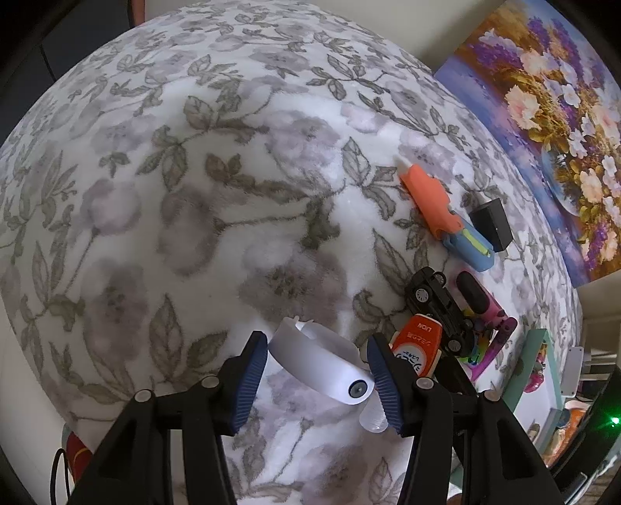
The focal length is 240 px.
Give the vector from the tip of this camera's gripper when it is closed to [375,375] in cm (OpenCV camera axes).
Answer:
(2.7, 1.0, -3.6)

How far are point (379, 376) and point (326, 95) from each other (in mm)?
247

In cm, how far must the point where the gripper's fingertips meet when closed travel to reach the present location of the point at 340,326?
3.2

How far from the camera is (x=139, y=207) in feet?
0.430

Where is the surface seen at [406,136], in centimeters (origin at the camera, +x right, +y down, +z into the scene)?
(9.2, -13.7, 19.8)

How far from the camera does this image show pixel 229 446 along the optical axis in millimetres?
122

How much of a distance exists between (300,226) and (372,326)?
0.283 feet

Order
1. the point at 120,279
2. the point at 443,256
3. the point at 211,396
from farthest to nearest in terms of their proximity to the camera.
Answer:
the point at 443,256 > the point at 120,279 > the point at 211,396

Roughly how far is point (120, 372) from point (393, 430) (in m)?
0.208

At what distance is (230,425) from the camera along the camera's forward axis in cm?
6.0

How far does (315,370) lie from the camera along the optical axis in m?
0.098

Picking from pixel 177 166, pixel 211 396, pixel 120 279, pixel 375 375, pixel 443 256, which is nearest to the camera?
pixel 211 396

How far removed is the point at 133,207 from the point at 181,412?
0.472ft

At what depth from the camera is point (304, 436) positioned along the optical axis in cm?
13.7

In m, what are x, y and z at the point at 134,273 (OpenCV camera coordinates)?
(-0.119, 0.000, 0.125)

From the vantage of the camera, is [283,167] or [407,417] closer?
[407,417]

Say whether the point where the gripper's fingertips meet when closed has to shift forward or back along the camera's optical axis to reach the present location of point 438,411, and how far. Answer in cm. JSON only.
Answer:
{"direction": "back", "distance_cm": 7.4}

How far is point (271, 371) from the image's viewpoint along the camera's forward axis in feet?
0.460

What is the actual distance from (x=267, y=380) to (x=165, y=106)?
24.5cm

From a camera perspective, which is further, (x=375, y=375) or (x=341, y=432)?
(x=341, y=432)

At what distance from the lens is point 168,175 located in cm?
14.0

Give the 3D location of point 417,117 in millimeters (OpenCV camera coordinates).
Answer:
(125, -190, 226)

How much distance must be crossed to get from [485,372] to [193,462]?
0.267 m

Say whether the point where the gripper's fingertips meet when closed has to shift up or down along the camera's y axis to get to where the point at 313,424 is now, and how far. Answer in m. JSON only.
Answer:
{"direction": "down", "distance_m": 0.068}

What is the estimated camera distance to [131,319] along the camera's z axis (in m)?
0.120

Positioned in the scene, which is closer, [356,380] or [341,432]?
[356,380]

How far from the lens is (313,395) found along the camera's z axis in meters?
0.144
